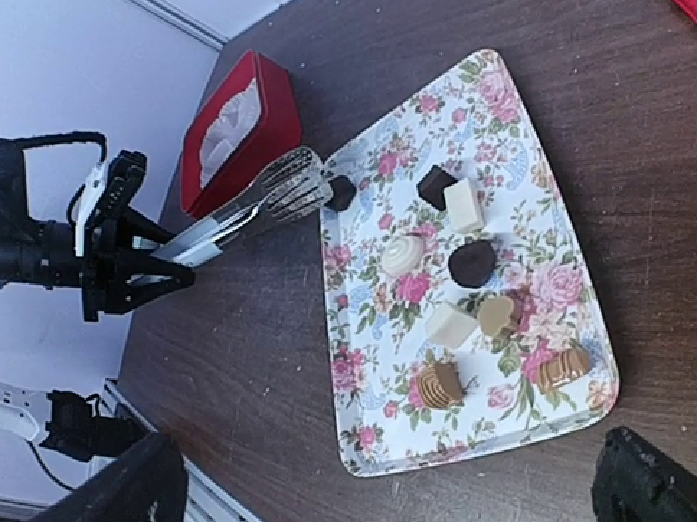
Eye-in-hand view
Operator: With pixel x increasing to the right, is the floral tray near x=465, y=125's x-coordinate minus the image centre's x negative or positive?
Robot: positive
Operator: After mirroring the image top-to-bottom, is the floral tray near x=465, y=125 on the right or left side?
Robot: right
